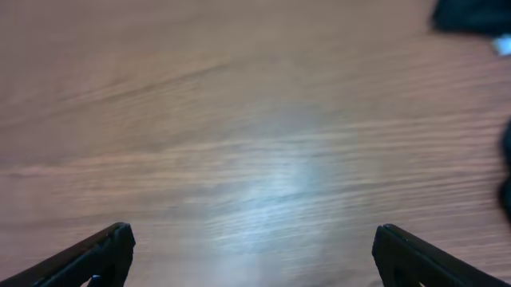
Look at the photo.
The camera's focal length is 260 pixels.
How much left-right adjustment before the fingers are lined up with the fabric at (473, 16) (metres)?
I'd say 0.259 metres right.

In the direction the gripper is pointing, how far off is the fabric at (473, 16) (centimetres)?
26.9 centimetres in the pointing direction.

